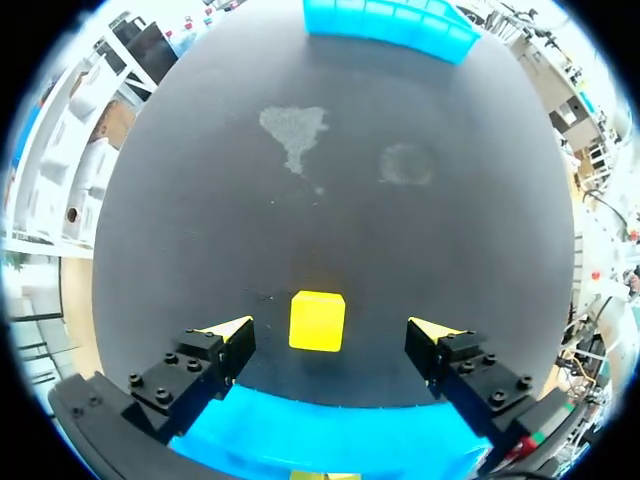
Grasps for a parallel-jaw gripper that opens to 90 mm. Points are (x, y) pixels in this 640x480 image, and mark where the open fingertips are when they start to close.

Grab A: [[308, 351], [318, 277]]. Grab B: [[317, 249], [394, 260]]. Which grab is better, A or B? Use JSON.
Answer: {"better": "A", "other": "misses"}

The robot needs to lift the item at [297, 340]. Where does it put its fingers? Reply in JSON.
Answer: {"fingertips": [[280, 313], [357, 317]]}

